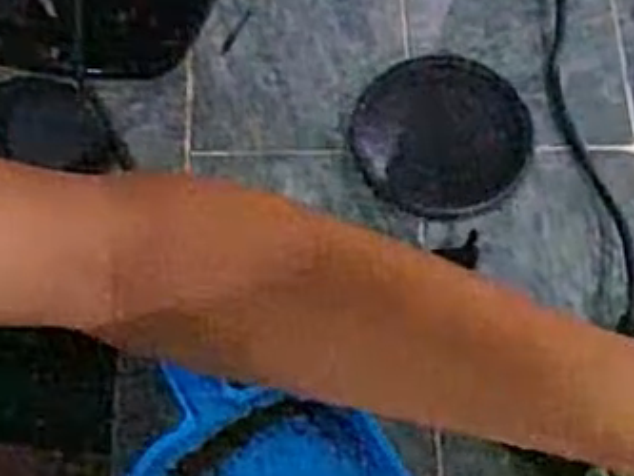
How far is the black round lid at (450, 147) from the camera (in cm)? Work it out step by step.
Opposite edges: (345, 136), (534, 136)
True size ≈ 12.3 cm
Size in the image = 534 - 345 = 189 px
Focal length ≈ 1190 px
Depth = focal length × true size / size in the image = 1190 × 12.3 / 189 = 77.4 cm
